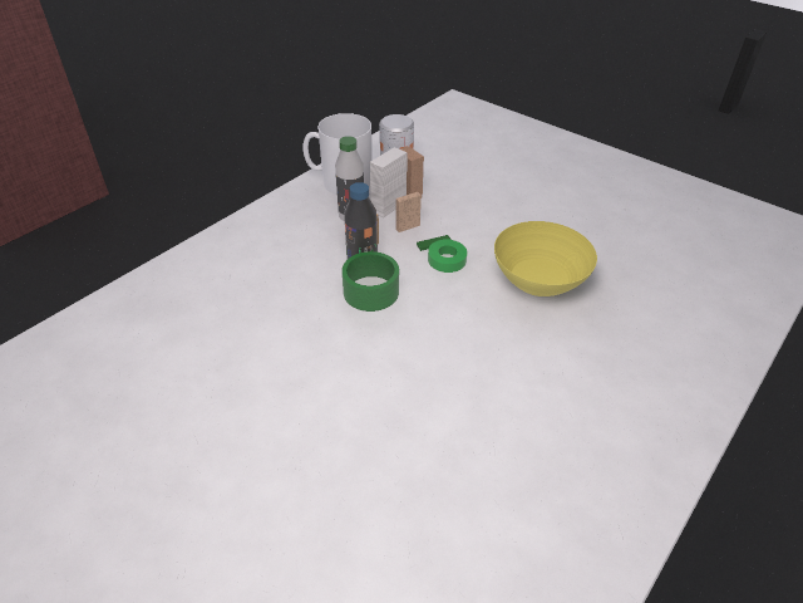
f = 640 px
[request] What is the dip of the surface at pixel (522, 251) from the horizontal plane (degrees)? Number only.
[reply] 49
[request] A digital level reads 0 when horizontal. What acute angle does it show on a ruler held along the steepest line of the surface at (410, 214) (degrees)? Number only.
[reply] 90
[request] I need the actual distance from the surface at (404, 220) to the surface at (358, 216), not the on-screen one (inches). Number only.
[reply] 6.4
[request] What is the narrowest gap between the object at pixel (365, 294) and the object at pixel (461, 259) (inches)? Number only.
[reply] 2.9
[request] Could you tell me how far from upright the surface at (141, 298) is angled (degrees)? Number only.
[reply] 90
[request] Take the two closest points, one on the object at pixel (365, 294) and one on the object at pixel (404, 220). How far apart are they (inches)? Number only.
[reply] 4.7
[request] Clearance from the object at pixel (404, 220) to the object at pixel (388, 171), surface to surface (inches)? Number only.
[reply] 1.6
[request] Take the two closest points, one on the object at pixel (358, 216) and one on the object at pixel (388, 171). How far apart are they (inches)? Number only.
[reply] 4.2
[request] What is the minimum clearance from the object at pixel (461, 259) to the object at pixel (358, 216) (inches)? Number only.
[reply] 3.4
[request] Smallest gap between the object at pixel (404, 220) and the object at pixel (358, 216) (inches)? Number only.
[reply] 3.1
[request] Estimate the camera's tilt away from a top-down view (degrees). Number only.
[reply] 47
